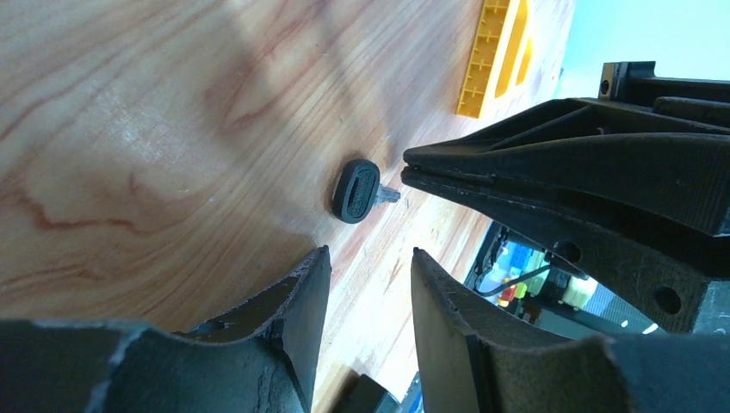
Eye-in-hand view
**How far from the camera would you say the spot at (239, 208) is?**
10.6 centimetres

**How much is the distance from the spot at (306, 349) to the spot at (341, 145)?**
7.4 centimetres

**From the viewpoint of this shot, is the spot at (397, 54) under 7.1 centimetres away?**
No

